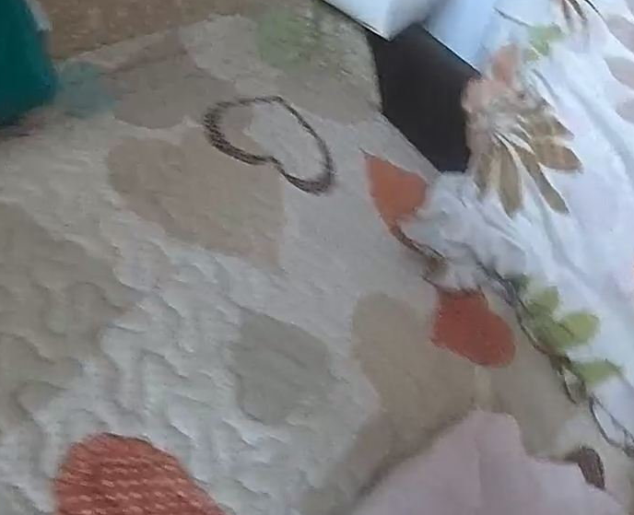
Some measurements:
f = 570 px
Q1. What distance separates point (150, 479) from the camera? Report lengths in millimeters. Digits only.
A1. 200

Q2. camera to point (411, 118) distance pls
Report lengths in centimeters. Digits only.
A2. 57.3

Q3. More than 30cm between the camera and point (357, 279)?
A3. yep

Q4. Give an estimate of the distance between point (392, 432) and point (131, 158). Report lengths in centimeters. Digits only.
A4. 21.2

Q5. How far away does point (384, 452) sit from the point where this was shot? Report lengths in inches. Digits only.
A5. 11.2

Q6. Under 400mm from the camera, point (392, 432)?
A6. yep

